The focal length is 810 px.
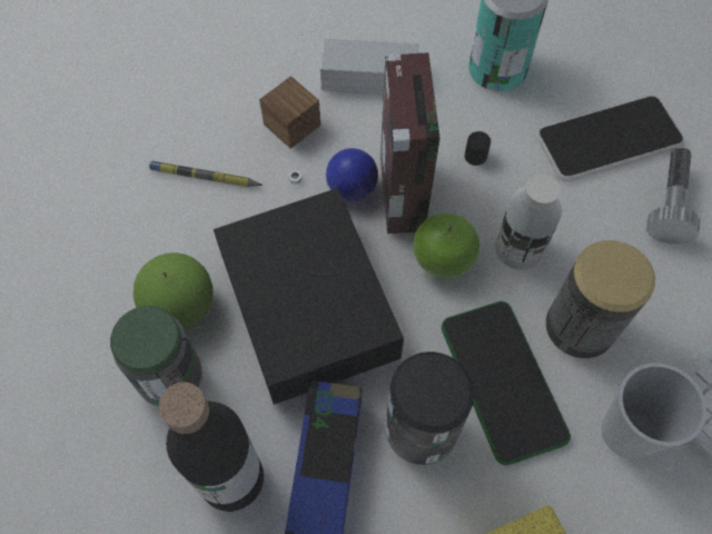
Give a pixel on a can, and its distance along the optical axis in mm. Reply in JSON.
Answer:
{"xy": [427, 406], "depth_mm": 631}

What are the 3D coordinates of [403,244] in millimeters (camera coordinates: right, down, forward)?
(48, -23, 831)

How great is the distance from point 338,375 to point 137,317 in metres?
0.193

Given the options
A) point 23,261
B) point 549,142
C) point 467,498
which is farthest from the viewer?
point 549,142

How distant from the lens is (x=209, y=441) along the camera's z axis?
0.559m

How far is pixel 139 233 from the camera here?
0.837m

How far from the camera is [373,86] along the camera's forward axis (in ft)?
2.960

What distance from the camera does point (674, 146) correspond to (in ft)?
2.868

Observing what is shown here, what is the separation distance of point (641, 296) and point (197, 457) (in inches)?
14.83

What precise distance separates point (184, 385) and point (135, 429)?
25.1cm

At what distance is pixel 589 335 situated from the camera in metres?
0.723

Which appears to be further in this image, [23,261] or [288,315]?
[23,261]

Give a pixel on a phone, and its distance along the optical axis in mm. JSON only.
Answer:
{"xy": [609, 138], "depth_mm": 877}

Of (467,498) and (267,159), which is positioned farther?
(267,159)

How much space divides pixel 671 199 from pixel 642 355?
160 mm

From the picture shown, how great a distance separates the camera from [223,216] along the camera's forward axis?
0.845 metres

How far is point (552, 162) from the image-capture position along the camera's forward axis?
0.866m

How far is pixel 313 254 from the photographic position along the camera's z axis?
2.504 feet

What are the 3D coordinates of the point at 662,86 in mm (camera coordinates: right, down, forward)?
(340, -201, 918)

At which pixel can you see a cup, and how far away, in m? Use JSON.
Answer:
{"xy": [653, 412], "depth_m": 0.735}
